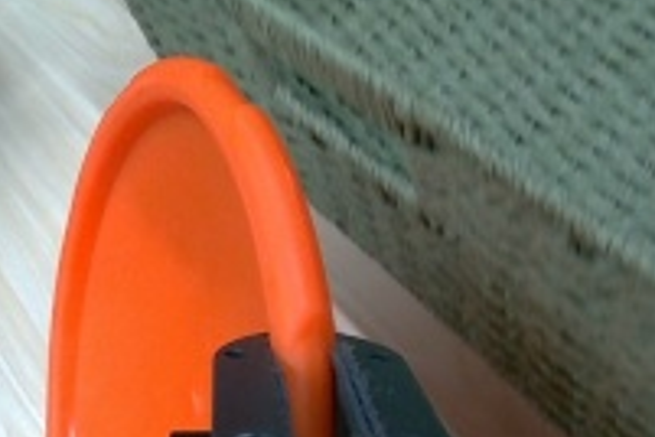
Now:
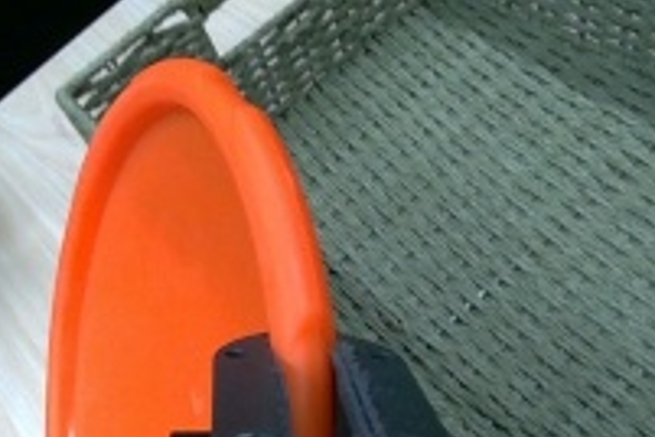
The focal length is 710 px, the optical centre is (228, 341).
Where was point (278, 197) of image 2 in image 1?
moved
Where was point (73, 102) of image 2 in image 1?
out of view
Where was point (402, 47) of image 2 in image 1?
out of view
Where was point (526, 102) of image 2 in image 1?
out of view
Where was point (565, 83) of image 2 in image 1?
out of view
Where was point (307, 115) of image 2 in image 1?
out of view
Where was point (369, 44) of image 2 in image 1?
out of view
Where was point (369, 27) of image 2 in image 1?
out of view
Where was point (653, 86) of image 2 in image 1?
out of view
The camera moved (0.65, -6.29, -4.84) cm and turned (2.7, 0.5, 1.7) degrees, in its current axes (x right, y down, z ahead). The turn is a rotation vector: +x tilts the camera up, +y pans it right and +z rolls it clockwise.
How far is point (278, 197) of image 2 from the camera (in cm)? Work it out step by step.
Same point in image 1: it moved, so can't triangulate
Estimated depth: about 11.3 cm
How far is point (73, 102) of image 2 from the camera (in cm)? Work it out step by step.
Same point in image 1: out of view, so can't triangulate
Estimated depth: about 35.9 cm
